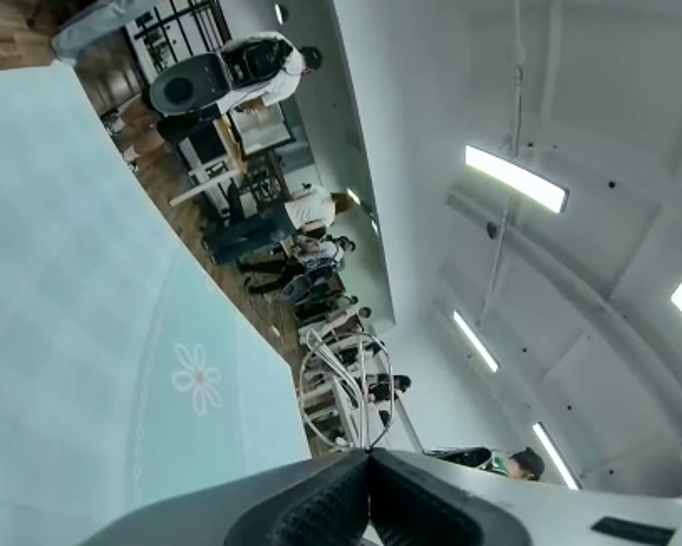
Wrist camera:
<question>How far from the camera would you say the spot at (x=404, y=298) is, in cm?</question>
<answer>Around 498 cm.</answer>
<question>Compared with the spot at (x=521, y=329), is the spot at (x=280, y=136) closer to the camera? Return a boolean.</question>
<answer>True</answer>
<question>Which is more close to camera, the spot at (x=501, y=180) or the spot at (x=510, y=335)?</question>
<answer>The spot at (x=501, y=180).</answer>
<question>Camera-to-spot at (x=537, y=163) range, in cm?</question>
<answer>Around 240 cm.</answer>
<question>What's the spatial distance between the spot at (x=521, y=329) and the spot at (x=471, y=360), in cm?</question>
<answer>Around 120 cm.</answer>
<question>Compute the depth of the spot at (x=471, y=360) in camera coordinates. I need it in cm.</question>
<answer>Around 404 cm.</answer>
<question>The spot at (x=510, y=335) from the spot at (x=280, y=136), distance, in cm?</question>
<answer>Around 413 cm.</answer>
